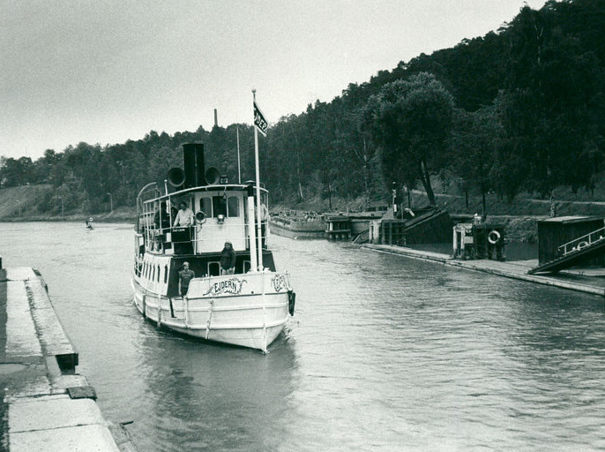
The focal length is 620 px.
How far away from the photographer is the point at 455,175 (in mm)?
73635

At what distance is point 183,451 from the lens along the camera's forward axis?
39.2ft

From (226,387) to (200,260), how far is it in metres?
6.83

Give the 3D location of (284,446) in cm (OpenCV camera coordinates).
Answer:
(-36, 434, 1220)

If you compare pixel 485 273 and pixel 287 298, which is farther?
pixel 485 273

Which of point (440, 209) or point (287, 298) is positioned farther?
point (440, 209)

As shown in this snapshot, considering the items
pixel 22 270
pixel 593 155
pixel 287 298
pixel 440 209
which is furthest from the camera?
pixel 440 209

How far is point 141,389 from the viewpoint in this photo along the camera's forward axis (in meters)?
16.4

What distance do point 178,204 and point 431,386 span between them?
40.0ft

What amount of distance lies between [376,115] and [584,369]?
182 ft

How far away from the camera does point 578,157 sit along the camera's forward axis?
46831 mm

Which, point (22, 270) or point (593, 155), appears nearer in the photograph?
point (22, 270)

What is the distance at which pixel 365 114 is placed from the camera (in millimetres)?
72619

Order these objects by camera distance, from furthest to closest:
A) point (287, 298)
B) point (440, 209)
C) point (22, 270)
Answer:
point (440, 209) > point (22, 270) > point (287, 298)

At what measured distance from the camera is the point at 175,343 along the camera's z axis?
21.4m

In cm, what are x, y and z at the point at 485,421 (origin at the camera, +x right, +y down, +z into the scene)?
(386, 412, 1318)

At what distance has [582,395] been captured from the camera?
14.6m

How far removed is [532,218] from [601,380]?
43.3m

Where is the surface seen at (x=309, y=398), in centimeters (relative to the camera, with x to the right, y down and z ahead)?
(16, 423, 1521)

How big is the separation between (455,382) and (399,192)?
6115cm

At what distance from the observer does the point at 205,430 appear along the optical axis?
13.1m

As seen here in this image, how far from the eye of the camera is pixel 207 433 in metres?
12.9

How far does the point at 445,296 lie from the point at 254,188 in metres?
12.9
